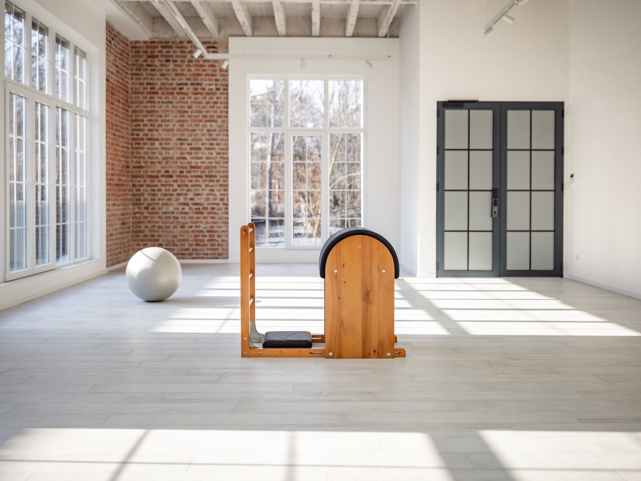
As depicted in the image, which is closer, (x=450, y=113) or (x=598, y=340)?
(x=598, y=340)

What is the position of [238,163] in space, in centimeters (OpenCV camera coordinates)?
(-146, -137, 1016)

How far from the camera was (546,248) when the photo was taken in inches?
333

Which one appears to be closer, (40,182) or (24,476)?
(24,476)

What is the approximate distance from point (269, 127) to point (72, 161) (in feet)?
11.8

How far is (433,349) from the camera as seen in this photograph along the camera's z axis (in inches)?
167

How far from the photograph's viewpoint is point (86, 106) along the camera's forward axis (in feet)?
27.2

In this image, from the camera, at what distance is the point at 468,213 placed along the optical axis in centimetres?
842

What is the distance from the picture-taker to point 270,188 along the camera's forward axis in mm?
10336

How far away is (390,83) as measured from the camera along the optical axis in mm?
10127

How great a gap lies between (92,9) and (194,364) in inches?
251

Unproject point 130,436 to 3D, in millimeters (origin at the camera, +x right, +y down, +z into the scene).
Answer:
(-868, 896, 2613)

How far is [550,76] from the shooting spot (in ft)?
27.3

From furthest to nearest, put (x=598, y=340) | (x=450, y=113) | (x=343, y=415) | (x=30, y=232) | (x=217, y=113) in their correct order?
(x=217, y=113), (x=450, y=113), (x=30, y=232), (x=598, y=340), (x=343, y=415)

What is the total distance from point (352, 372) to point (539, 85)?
249 inches

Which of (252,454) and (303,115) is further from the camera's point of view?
(303,115)

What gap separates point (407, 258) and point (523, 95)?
3.03 metres

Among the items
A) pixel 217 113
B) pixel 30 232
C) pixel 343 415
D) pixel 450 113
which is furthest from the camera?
pixel 217 113

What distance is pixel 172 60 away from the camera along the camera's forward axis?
33.0 ft

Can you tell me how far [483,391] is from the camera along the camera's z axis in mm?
3294

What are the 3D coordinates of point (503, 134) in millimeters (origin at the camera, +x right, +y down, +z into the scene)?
(2626, -1518, 8340)

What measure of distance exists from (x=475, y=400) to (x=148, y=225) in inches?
323

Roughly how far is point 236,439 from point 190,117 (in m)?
8.37
